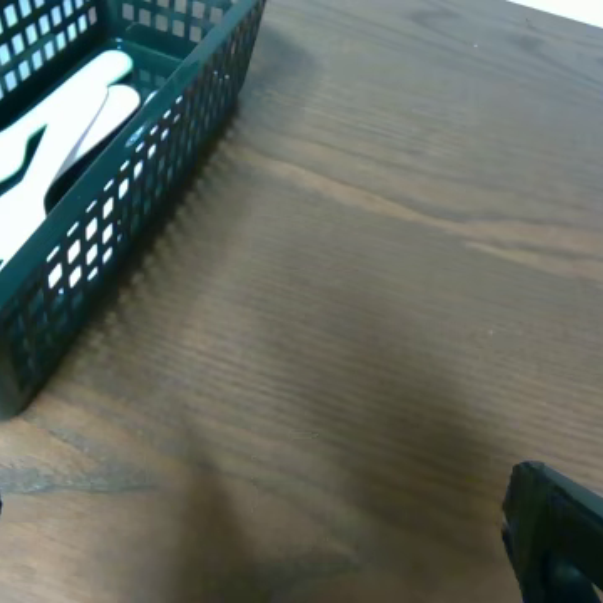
[INFO] distance from fingertips to the forks at <62, 141> (centimeters): 24.3
